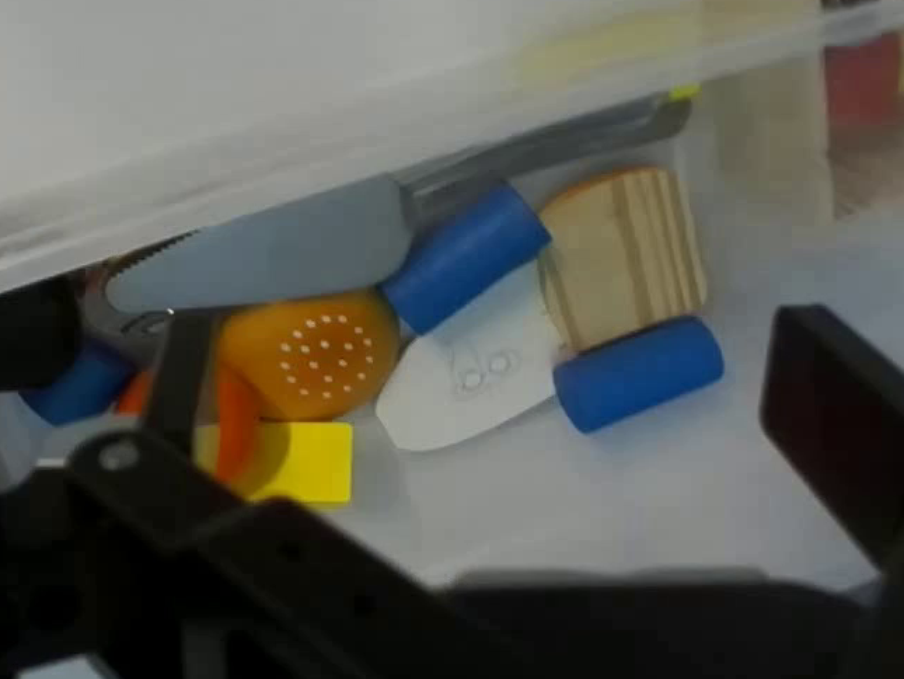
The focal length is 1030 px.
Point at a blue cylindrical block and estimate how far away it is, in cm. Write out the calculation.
Location: (651, 366)
Endpoints: (561, 402), (715, 341)
Size in pixels = sqrt((715 - 561)^2 + (402 - 341)^2) = 166 px
Physical size: about 6.7 cm
Depth = focal length * physical size / size in pixels = 1030 * 6.7 / 166 = 41.6 cm
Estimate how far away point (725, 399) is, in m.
0.47
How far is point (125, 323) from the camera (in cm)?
38.4
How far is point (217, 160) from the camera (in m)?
0.37
